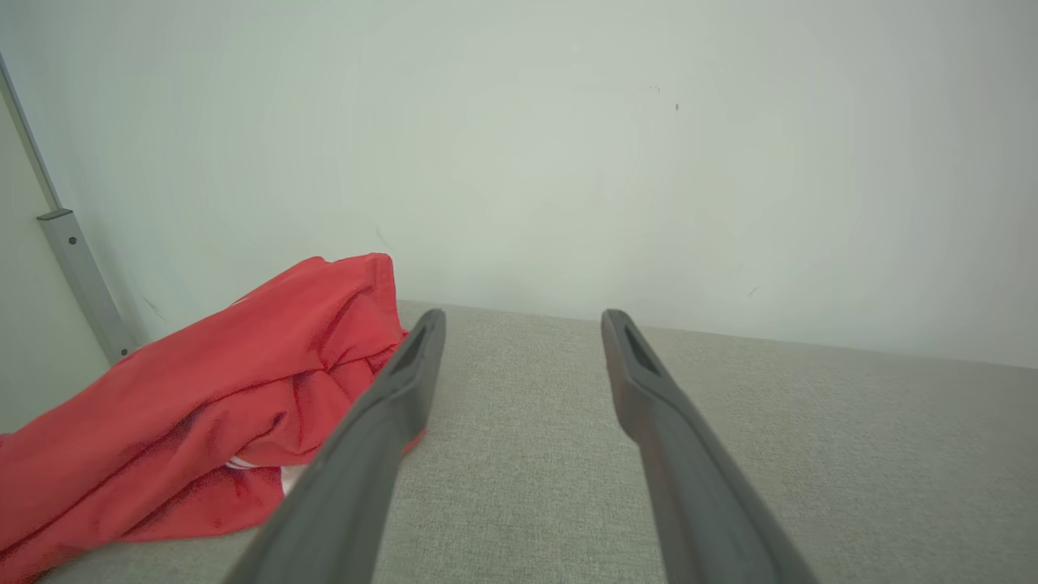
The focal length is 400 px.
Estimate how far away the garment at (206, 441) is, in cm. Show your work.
Real size: about 12.3 cm
Endpoints: (153, 342), (251, 525)
Size in the image = sqrt((251 - 153)^2 + (525 - 342)^2) = 208 px
Distance = focal length * real size / size in the image = 400 * 12.3 / 208 = 23.7 cm
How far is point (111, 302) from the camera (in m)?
0.66
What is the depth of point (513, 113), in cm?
50.3
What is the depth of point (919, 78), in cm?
44.3
